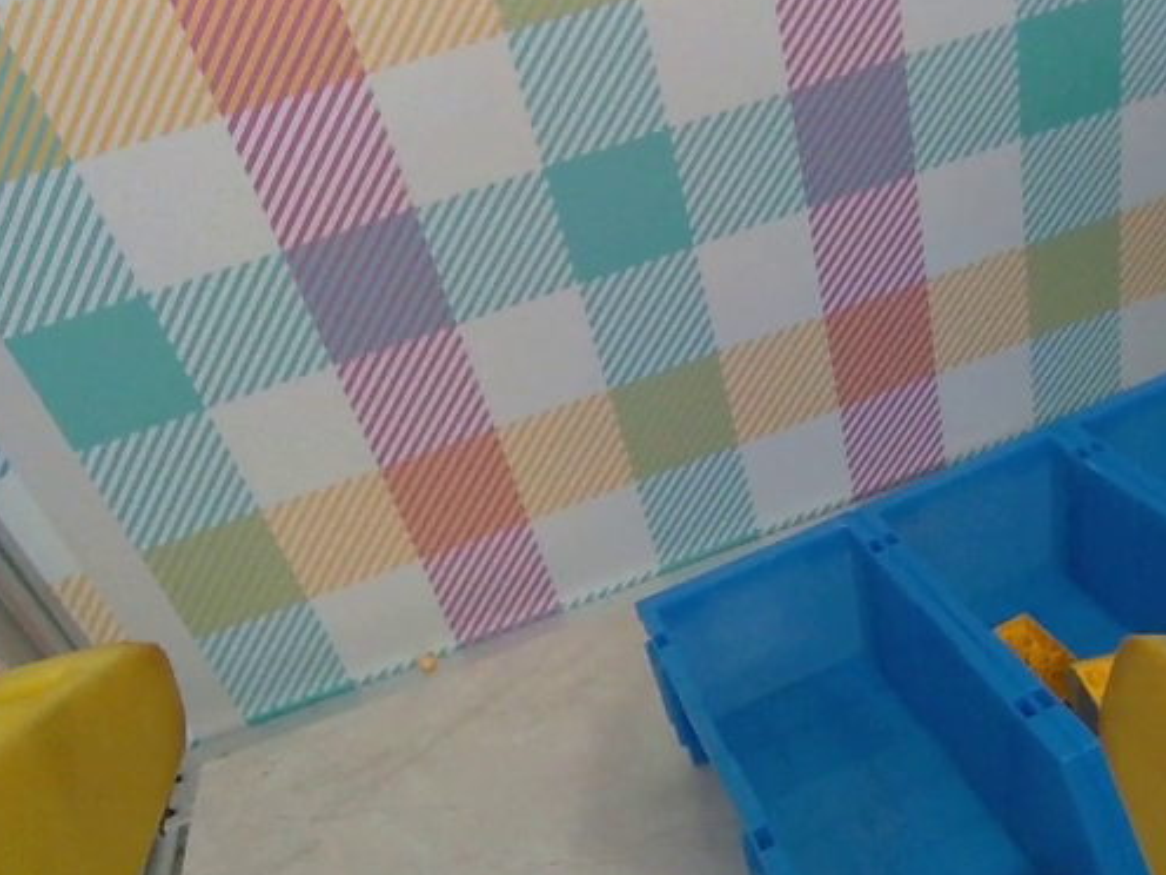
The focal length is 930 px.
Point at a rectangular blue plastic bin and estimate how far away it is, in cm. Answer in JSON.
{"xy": [896, 763], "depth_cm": 55.0}
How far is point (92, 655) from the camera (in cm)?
8.6
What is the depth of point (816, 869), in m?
0.507
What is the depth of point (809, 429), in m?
0.743
